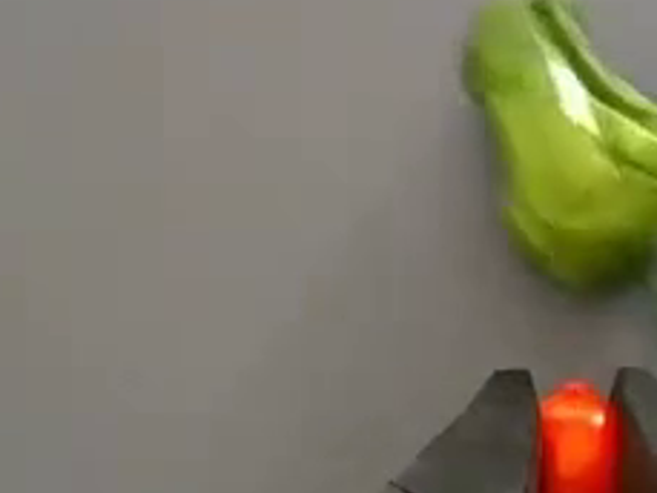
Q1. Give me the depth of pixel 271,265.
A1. 0.126 m.

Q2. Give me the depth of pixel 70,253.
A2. 0.130 m.

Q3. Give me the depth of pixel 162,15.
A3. 0.142 m.

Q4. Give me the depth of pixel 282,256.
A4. 0.126 m.

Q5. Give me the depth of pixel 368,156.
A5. 0.130 m.

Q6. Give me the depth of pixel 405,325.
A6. 0.121 m.

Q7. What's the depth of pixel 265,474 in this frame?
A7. 0.116 m.

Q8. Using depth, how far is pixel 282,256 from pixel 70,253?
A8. 0.028 m.

